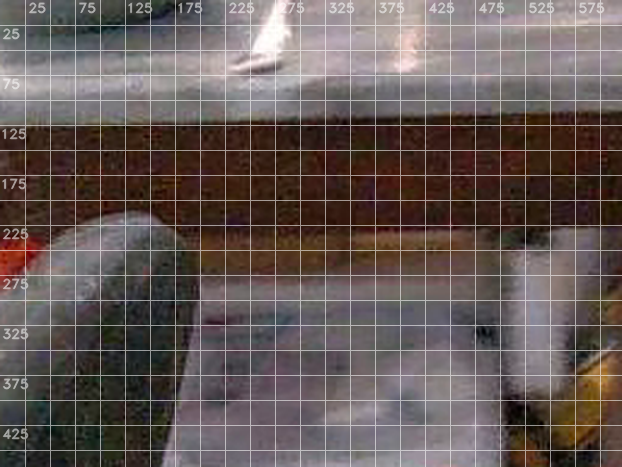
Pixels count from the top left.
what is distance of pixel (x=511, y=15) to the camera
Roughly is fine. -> Roughly 0.47 metres
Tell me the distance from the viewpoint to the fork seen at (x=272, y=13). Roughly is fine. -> Roughly 0.48 metres
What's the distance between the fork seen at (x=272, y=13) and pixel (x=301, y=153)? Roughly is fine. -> Roughly 0.07 metres
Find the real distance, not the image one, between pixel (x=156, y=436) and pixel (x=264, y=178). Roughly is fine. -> Roughly 0.38 metres
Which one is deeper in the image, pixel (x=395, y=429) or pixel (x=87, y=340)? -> Pixel (x=395, y=429)
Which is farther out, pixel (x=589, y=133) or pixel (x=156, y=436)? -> Pixel (x=589, y=133)
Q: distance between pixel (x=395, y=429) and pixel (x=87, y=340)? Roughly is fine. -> Roughly 0.84 metres
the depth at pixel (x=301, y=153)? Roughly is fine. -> Roughly 0.46 metres
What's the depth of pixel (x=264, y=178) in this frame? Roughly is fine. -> Roughly 0.47 metres
